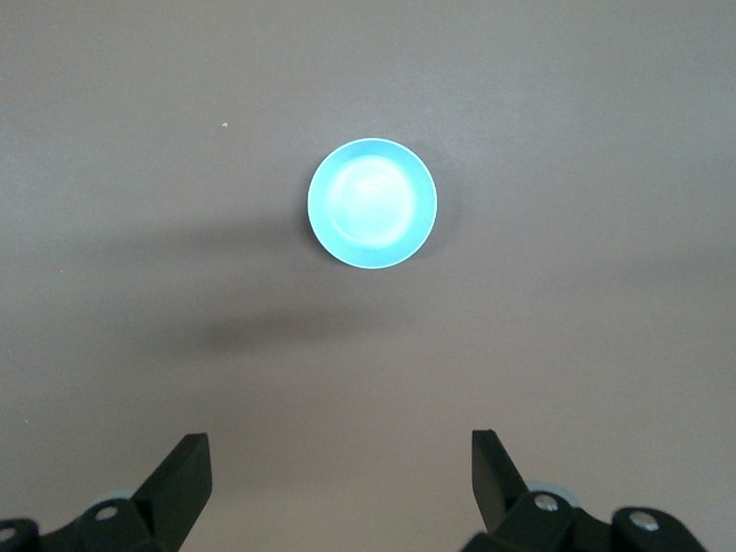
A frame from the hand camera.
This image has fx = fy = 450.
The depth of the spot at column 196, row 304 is 465 mm.
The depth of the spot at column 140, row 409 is 487 mm.
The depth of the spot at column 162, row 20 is 409 mm.
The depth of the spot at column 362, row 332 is 481 mm.
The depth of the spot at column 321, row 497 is 519 mm.
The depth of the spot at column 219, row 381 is 484 mm.
